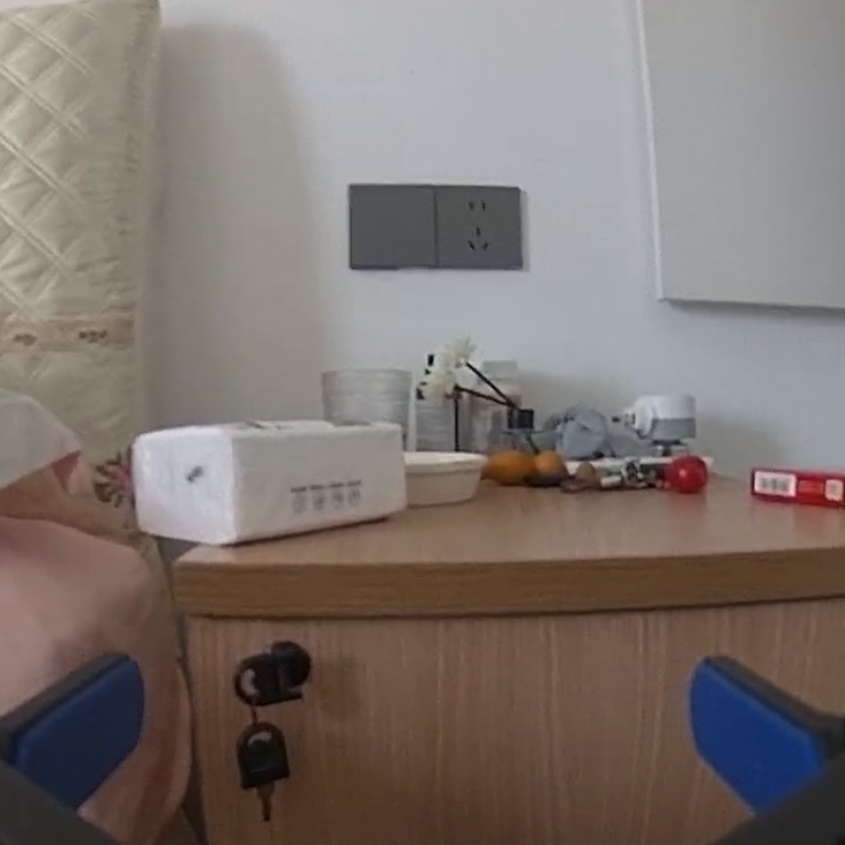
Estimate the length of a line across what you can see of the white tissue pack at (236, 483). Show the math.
Real size ≈ 16.2 cm
Endpoints: (134, 491), (404, 471)
Size in pixels = √((404 − 134)² + (491 − 471)²) = 271 px
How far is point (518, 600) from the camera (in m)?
0.388
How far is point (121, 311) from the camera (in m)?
0.699
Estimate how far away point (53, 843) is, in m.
0.065
